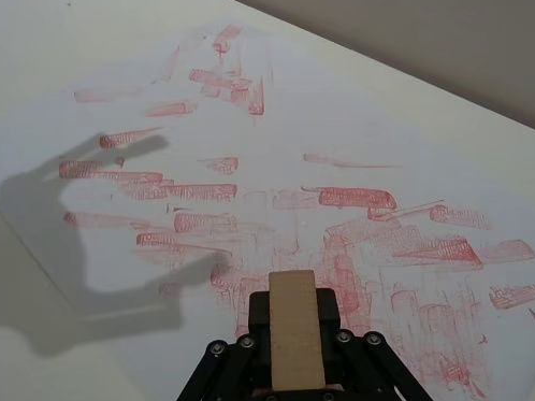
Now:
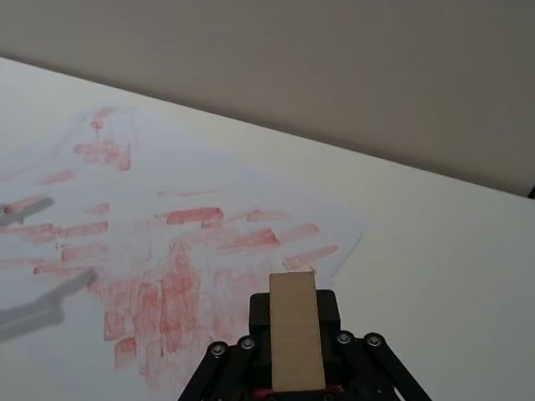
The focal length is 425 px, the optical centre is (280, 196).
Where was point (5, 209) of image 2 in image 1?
[101, 141]
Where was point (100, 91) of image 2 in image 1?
[222, 4]
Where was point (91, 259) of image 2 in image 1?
[217, 238]
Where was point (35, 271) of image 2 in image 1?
[139, 240]
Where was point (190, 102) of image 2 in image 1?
[336, 37]
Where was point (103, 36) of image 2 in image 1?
out of view
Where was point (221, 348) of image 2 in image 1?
on the gripper
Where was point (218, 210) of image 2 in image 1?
[388, 195]
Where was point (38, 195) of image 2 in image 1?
[144, 129]
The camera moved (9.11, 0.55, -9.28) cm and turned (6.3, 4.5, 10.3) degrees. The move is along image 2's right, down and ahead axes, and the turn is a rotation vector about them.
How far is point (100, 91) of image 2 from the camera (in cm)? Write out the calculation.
In image 1: (222, 4)
Lens distortion: small
Corrected for the turn = (222, 4) rotated by (-6.3, -4.5, -10.3) degrees = (162, 71)
Disparity in x = 162 - 100 = 62 px
Pixels from centre = 162 - 280 = -118 px
Depth = (focal length * move right - pixels from centre * move ahead) / disparity = (425 * 9.11 - (-118) * (-9.28)) / 62 = (3871.75 - 1095.04) / 62 = 2776.71 / 62 = 44.8 cm
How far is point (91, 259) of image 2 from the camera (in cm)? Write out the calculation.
In image 1: (217, 238)
Lens distortion: small
Corrected for the turn = (217, 238) rotated by (-6.3, -4.5, -10.3) degrees = (194, 301)
Disparity in x = 194 - 91 = 103 px
Pixels from centre = 194 - 280 = -86 px
Depth = (focal length * move right - pixels from centre * move ahead) / disparity = (425 * 9.11 - (-86) * (-9.28)) / 103 = (3871.75 - 798.08) / 103 = 3073.67 / 103 = 29.8 cm
